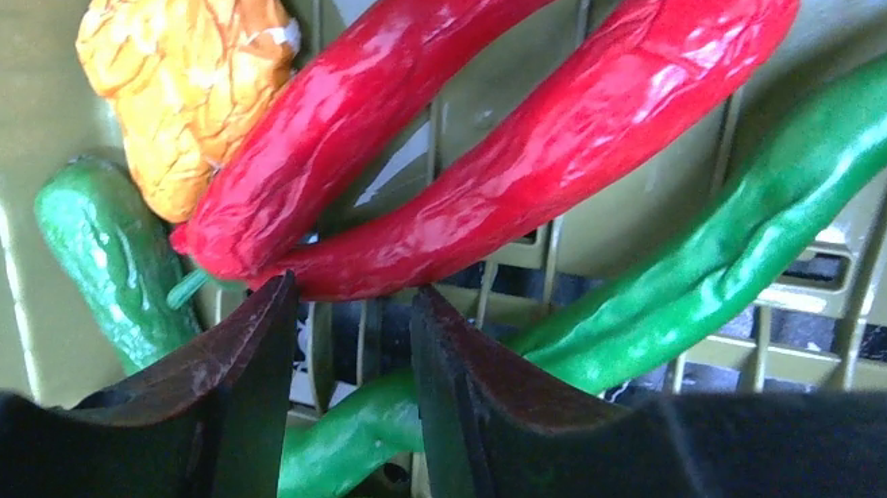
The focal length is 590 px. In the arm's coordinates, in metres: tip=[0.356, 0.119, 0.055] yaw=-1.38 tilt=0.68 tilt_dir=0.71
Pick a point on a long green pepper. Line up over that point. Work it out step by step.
Long green pepper: at (856, 126)
Where the gripper would land: (351, 293)
Offset right in the image ≈ 0.094 m
Offset up in the image ≈ 0.049 m
Image right, in the arm's axes = (cos(yaw), sin(yaw)) = (cos(-1.38), sin(-1.38)) = (0.190, -0.982)
Image up, in the arm's axes = (-sin(yaw), cos(yaw)) = (0.982, 0.190)
Move = offset right * image right + offset up * image up = 0.094 * (0.190, -0.982) + 0.049 * (0.982, 0.190) = (0.066, -0.083) m
Target = tip + move = (0.356, 0.119) + (0.066, -0.083) = (0.422, 0.036) m
Length of the move = sqrt(0.066^2 + (-0.083)^2) = 0.106 m
Lined up before moving (within 0.02 m)? 0.106 >= 0.02, so no
